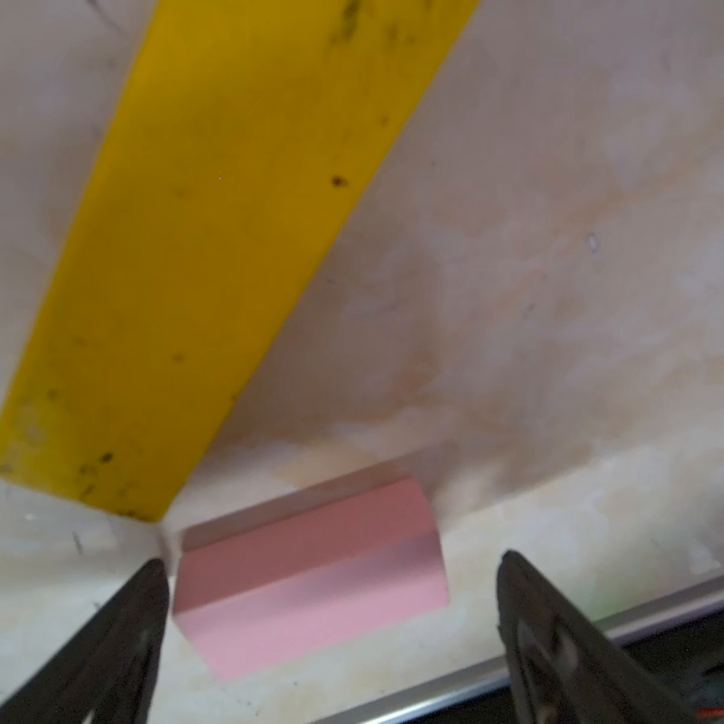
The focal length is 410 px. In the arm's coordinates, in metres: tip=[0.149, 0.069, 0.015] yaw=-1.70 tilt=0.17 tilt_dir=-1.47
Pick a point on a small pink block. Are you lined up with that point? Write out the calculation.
Small pink block: pixel (309, 589)
Going straight down, the gripper lands at: (326, 589)
Gap right in the picture ≈ -0.004 m
Gap up in the picture ≈ 0.003 m
Picture right, in the arm's axes = (cos(yaw), sin(yaw)) = (cos(-1.70), sin(-1.70)) = (-0.129, -0.992)
Picture up, in the arm's axes = (-sin(yaw), cos(yaw)) = (0.992, -0.129)
Move = gap right × picture right + gap up × picture up = -0.004 × (-0.129, -0.992) + 0.003 × (0.992, -0.129) = (0.003, 0.004) m
Goal = tip + move = (0.149, 0.069) + (0.003, 0.004) = (0.152, 0.073) m
Distance to move = √(0.003² + 0.004²) = 0.005 m
Lined up (within 0.02 m)? 0.005 < 0.02, so yes
